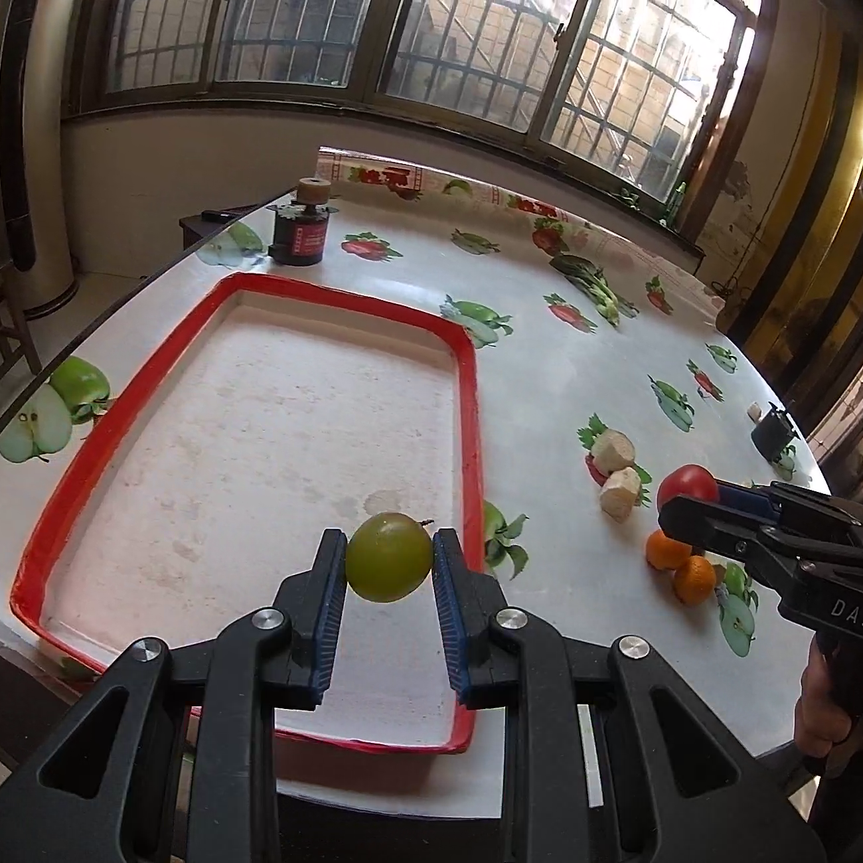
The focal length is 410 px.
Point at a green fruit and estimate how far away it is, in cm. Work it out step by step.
Pixel: (388, 555)
Edges: (388, 512), (388, 601)
Size in pixels = 601 - 512 = 89 px
Real size ≈ 2.7 cm
Depth = focal length × real size / size in pixels = 410 × 2.7 / 89 = 12.4 cm
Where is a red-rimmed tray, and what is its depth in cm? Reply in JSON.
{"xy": [155, 474], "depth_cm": 20.3}
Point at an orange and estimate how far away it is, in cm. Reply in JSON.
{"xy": [664, 552], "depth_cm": 22.4}
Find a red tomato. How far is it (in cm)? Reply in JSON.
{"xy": [694, 480], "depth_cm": 13.9}
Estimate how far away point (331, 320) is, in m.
0.332
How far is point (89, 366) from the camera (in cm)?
22.5
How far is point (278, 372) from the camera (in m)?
0.279
